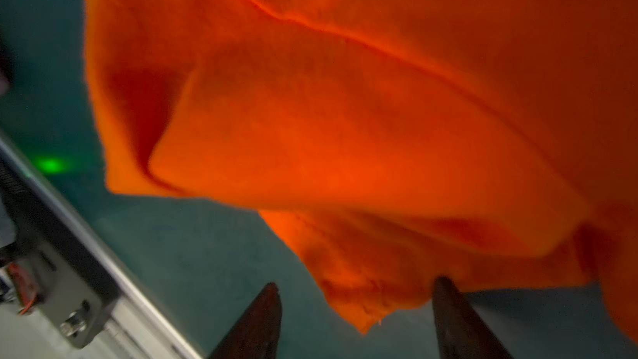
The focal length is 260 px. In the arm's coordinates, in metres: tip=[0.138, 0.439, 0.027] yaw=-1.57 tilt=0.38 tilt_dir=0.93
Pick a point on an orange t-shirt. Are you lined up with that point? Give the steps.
Orange t-shirt: at (418, 134)
Going straight down, the gripper lands at: (354, 283)
Gap right in the image ≈ 0.021 m
Gap up in the image ≈ 0.059 m
Image right, in the arm's axes = (cos(yaw), sin(yaw)) = (cos(-1.57), sin(-1.57)) = (0.001, -1.000)
Image up, in the arm's axes = (-sin(yaw), cos(yaw)) = (1.000, 0.001)
Move = gap right × image right + gap up × image up = 0.021 × (0.001, -1.000) + 0.059 × (1.000, 0.001) = (0.059, -0.021) m
Goal = tip + move = (0.138, 0.439) + (0.059, -0.021) = (0.197, 0.418) m
Length of the move = √(0.059² + (-0.021)²) = 0.063 m
Lined up (within 0.02 m)? 0.063 ≥ 0.02, so no
